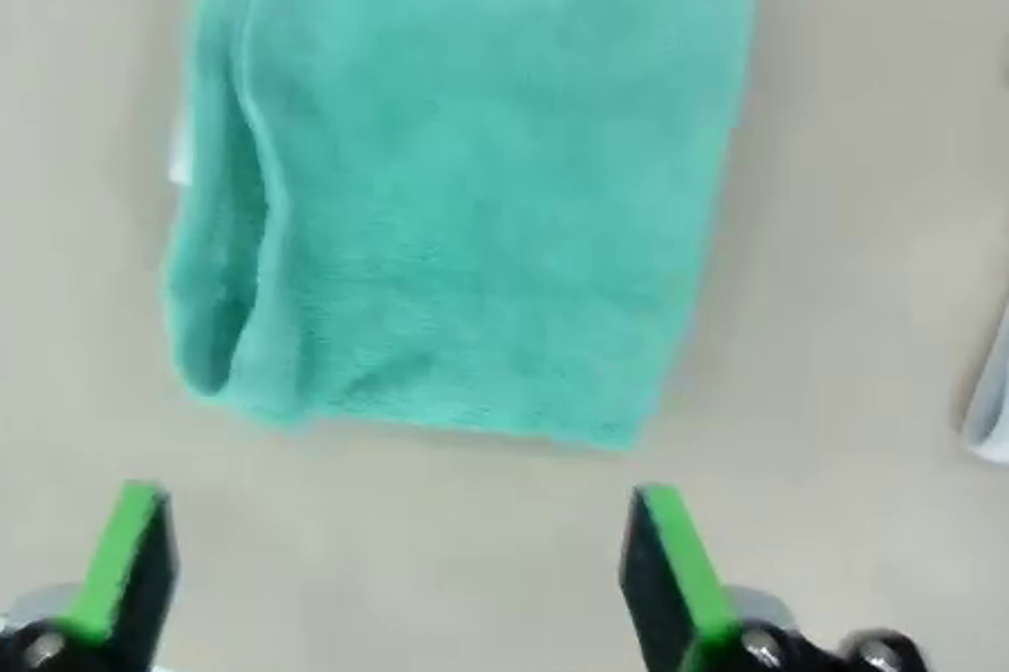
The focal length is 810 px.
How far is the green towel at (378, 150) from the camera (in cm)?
26.9
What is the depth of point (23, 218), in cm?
29.3
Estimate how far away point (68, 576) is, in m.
0.355
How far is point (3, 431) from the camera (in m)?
0.328
